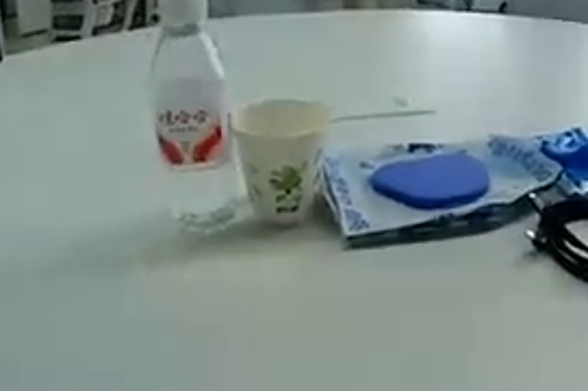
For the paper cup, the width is 6 centimeters.
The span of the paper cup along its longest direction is 9 centimeters.
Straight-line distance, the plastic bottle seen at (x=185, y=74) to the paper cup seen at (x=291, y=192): 11 centimeters.
